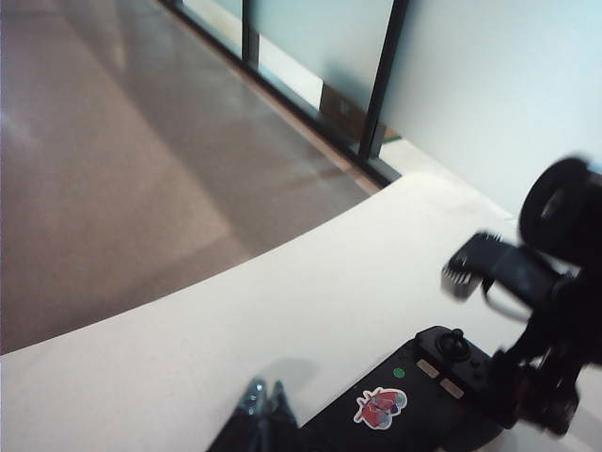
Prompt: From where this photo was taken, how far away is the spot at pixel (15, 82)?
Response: about 234.7 cm

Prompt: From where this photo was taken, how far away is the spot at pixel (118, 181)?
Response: about 182.7 cm

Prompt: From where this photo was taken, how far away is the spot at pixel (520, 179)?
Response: about 137.5 cm

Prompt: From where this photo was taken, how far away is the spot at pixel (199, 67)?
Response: about 276.4 cm

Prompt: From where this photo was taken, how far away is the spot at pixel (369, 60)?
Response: about 187.1 cm

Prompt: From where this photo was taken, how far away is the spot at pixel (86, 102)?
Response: about 228.3 cm

